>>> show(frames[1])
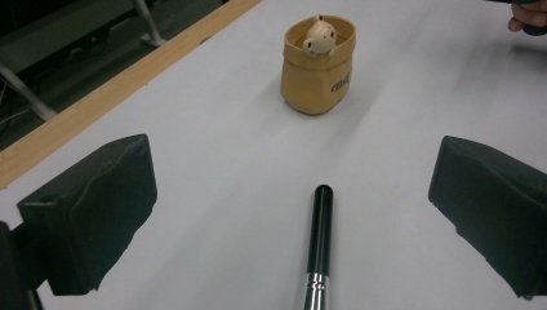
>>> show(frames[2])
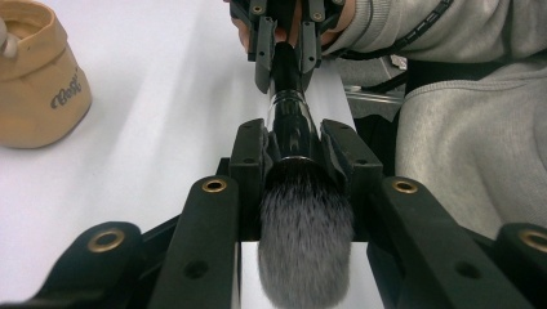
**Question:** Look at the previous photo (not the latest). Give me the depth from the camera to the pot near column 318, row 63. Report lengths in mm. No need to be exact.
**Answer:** roughly 274 millimetres

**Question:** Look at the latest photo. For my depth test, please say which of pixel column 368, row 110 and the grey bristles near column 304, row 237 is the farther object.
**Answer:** pixel column 368, row 110

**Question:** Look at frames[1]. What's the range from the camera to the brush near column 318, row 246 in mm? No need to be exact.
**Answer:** roughly 214 millimetres

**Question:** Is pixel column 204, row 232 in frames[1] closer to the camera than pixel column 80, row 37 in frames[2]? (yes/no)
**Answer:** yes

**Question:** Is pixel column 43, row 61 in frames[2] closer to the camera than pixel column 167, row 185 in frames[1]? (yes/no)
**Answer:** yes

